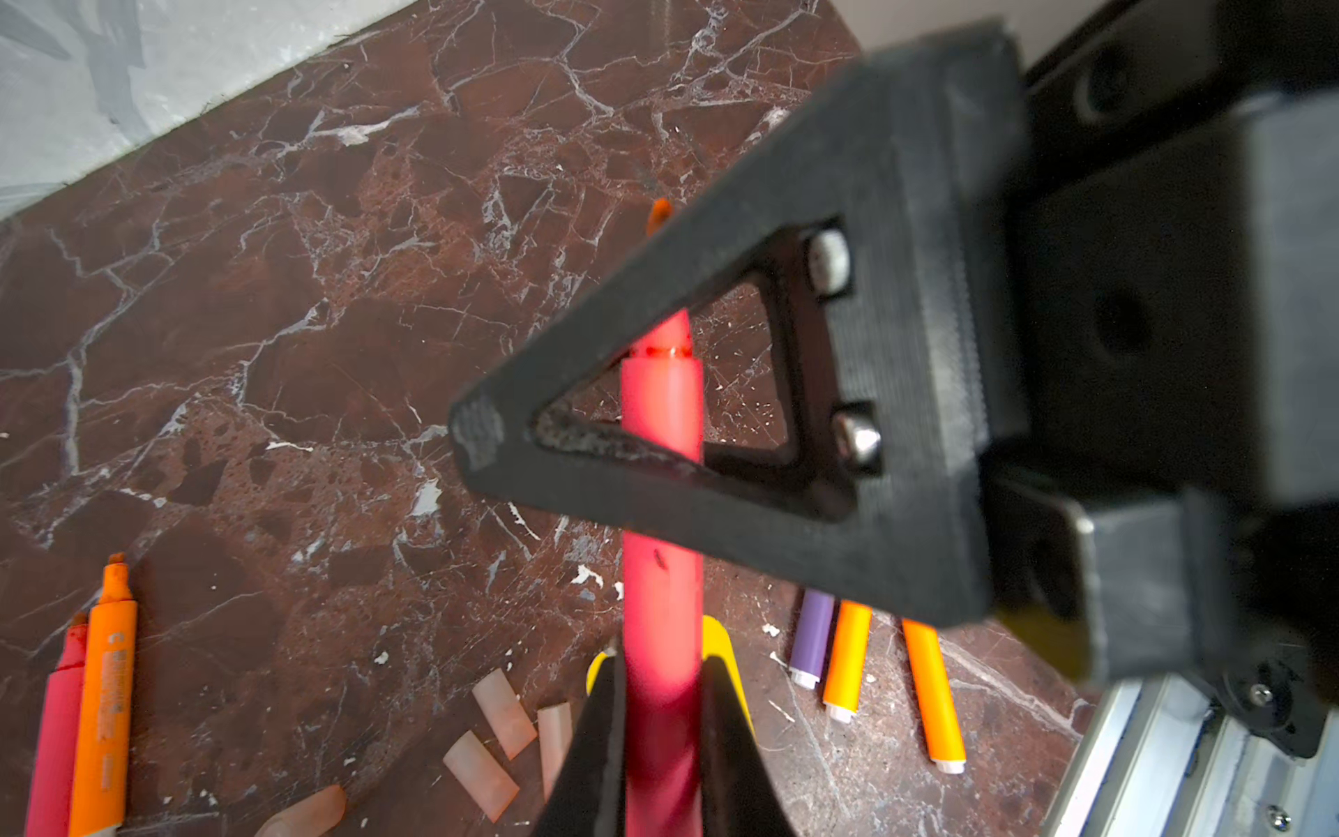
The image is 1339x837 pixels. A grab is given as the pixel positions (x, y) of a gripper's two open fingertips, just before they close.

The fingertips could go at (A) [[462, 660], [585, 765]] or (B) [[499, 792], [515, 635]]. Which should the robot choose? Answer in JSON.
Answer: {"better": "A", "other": "blocked"}

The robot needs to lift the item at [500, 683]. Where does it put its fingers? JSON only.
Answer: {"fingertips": [[455, 677], [584, 755]]}

